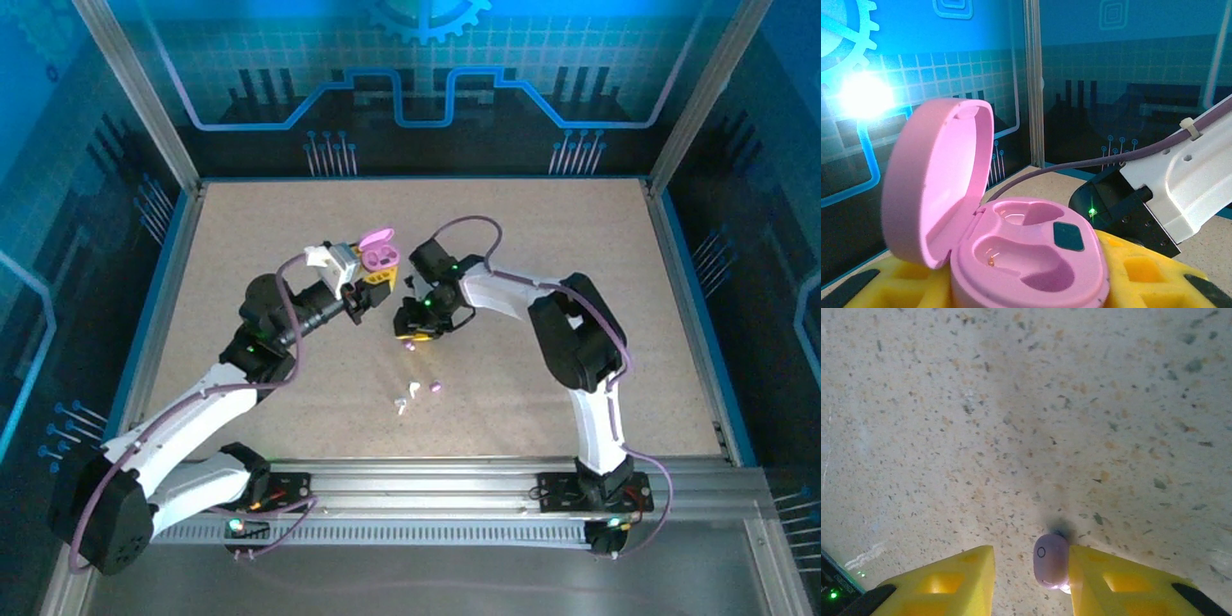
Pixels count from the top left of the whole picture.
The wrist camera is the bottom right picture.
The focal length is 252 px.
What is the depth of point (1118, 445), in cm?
8.2
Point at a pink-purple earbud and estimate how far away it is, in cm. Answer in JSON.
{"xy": [1050, 555], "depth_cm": 10.0}
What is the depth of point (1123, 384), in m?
0.075
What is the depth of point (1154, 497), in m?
0.082
